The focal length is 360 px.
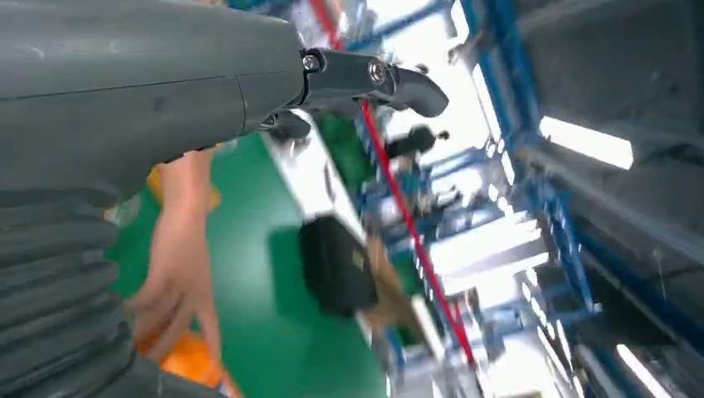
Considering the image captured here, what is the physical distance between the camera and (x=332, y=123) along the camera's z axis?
2.304 metres
